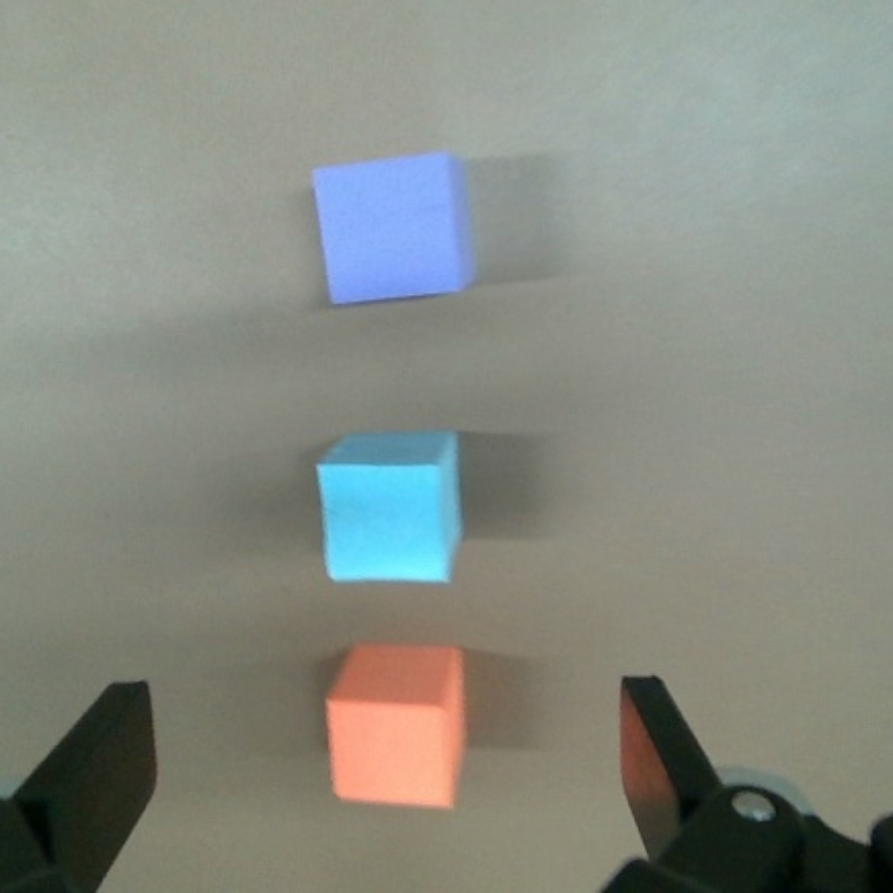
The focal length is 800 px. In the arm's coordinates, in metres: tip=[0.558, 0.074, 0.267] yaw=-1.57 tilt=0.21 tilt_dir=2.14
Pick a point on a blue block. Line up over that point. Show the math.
Blue block: at (397, 220)
Where the gripper would land: (502, 403)
Error right in the image ~ -0.039 m
Error up in the image ~ 0.095 m
Image right, in the arm's axes = (cos(yaw), sin(yaw)) = (cos(-1.57), sin(-1.57)) = (0.001, -1.000)
Image up, in the arm's axes = (-sin(yaw), cos(yaw)) = (1.000, 0.001)
Move = error right * image right + error up * image up = -0.039 * (0.001, -1.000) + 0.095 * (1.000, 0.001) = (0.095, 0.039) m
Target = tip + move = (0.558, 0.074) + (0.095, 0.039) = (0.653, 0.113) m
Distance to move = sqrt(0.095**2 + 0.039**2) = 0.103 m
Already lined up (within 0.02 m)? 0.103 >= 0.02, so no
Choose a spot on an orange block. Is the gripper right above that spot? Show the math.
Orange block: at (397, 709)
Where the gripper would land: (502, 403)
Error right in the image ~ -0.049 m
Error up in the image ~ -0.151 m
Image right, in the arm's axes = (cos(yaw), sin(yaw)) = (cos(-1.57), sin(-1.57)) = (0.001, -1.000)
Image up, in the arm's axes = (-sin(yaw), cos(yaw)) = (1.000, 0.001)
Move = error right * image right + error up * image up = -0.049 * (0.001, -1.000) + (-0.151) * (1.000, 0.001) = (-0.151, 0.049) m
Target = tip + move = (0.558, 0.074) + (-0.151, 0.049) = (0.407, 0.123) m
Distance to move = sqrt((-0.151)**2 + 0.049**2) = 0.159 m
Lined up (within 0.02 m)? 0.159 >= 0.02, so no
